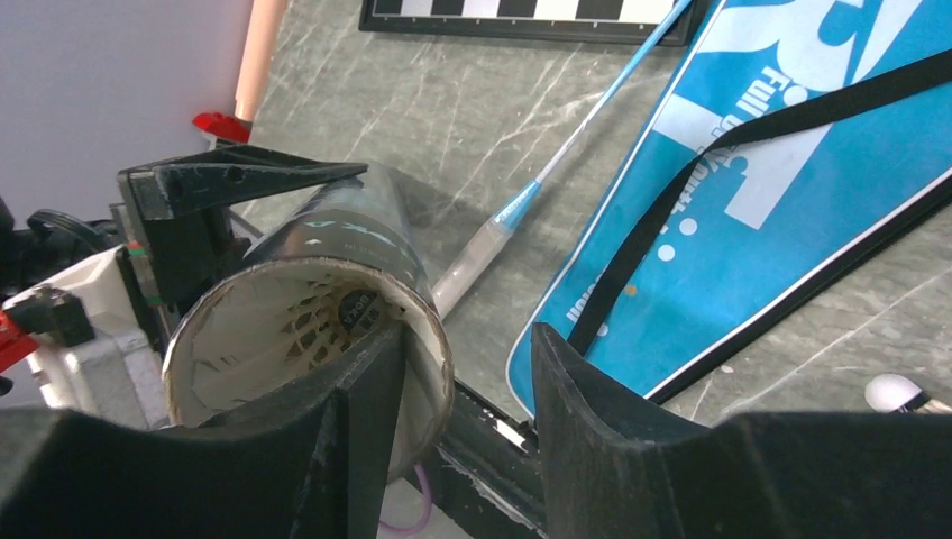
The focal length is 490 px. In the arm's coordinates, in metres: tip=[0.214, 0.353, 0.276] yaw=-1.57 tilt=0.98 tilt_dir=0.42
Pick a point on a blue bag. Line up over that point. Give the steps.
Blue bag: pixel (781, 207)
Spot straight below the gripper: (465, 328)
Offset right in the image ≈ 0.082 m
Offset up in the image ≈ 0.057 m
Image right, in the arm's axes = (cos(yaw), sin(yaw)) = (cos(-1.57), sin(-1.57)) = (0.001, -1.000)
Image up, in the arm's axes = (-sin(yaw), cos(yaw)) = (1.000, 0.001)
Move = offset right * image right + offset up * image up = 0.082 * (0.001, -1.000) + 0.057 * (1.000, 0.001) = (0.057, -0.082) m
Goal = tip + move = (0.214, 0.353) + (0.057, -0.082) = (0.271, 0.271) m
Length of the move = sqrt(0.057^2 + (-0.082)^2) = 0.100 m
Lined up to begin with (within 0.02 m)? 0.100 >= 0.02, so no
